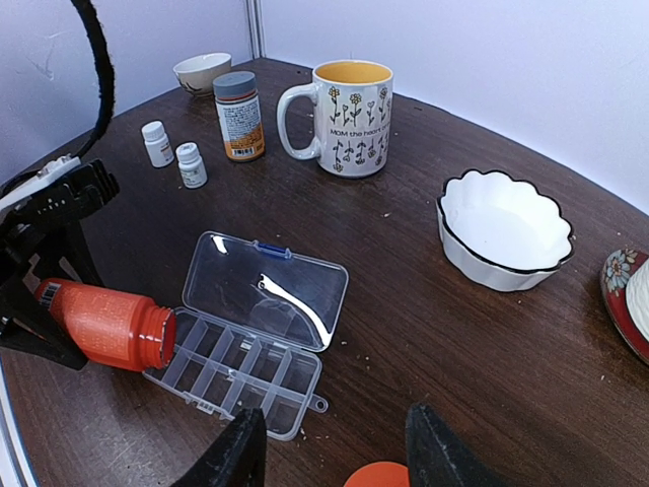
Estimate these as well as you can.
Find the distance between point (256, 336) and point (74, 41). Give it in m.
Answer: 0.681
Find the distance between point (344, 167) and point (87, 470). Give it in m.
Answer: 0.383
Find the distance between point (589, 457) and point (372, 40). Give it in m.
Answer: 0.693
For point (74, 41) and point (256, 336), which is farther from the camera?
Answer: point (74, 41)
Say the depth of point (344, 167). Give it in m.
Answer: 0.382
Depth of point (589, 457) from the viewer? Give it in m.
Answer: 0.171
Along the viewing direction, how far away is point (87, 470)? Give it in m.
Answer: 0.171
